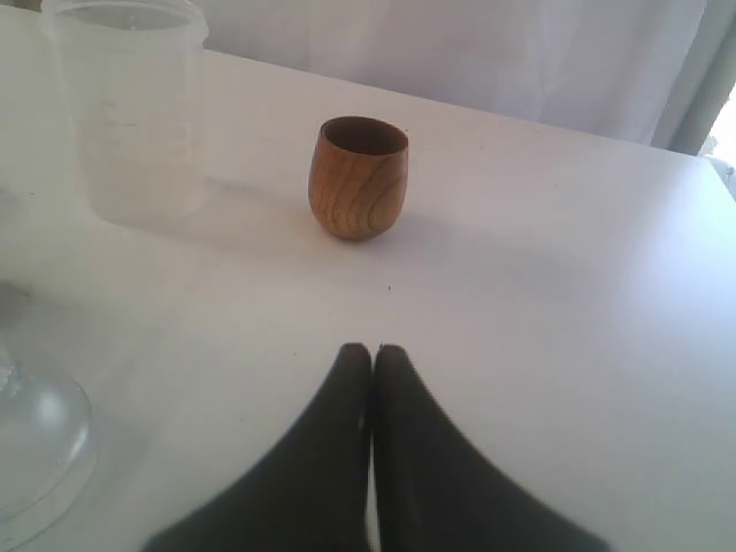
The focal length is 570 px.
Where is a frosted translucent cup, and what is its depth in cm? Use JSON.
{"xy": [130, 104], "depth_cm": 36.7}
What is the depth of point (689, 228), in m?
0.54
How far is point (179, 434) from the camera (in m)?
0.28
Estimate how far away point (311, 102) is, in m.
0.67
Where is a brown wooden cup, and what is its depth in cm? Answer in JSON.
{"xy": [358, 176], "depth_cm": 39.6}
